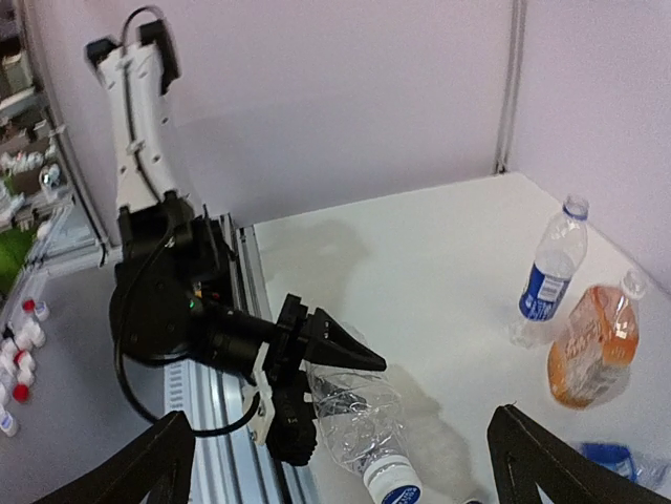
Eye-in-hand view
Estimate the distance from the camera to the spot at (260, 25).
approx. 556 millimetres
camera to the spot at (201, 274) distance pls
approx. 290 millimetres
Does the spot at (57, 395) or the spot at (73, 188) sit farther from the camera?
the spot at (73, 188)
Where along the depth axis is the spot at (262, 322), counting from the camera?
approx. 291 millimetres
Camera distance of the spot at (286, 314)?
approx. 276 millimetres
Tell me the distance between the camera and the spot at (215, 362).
approx. 273 millimetres
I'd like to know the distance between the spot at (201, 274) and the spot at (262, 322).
approx. 66 millimetres
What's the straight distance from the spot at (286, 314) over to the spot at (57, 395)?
approx. 460 millimetres
